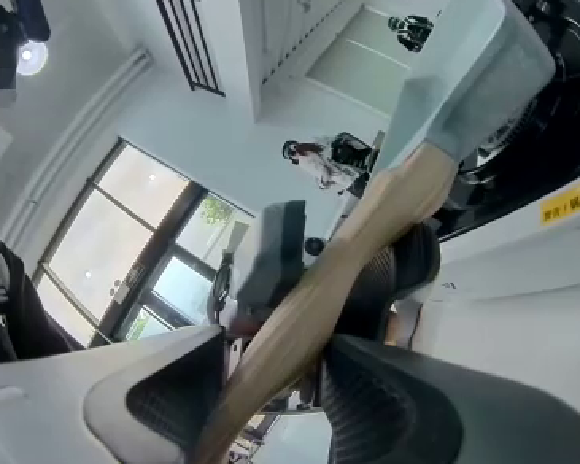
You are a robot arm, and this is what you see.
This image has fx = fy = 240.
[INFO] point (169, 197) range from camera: 321 cm
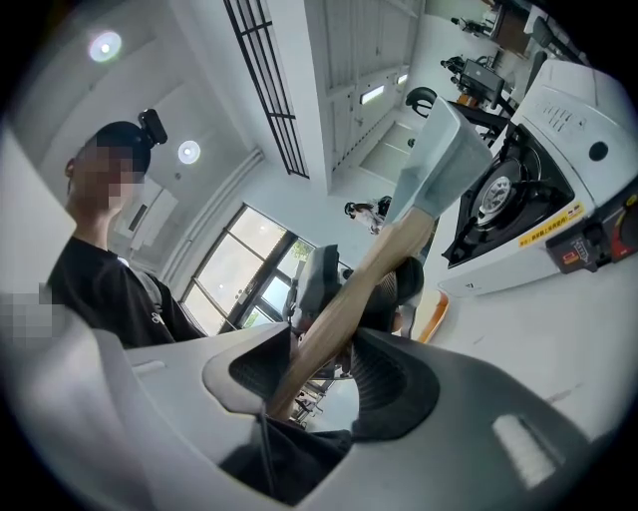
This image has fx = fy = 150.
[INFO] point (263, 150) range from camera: 339 cm
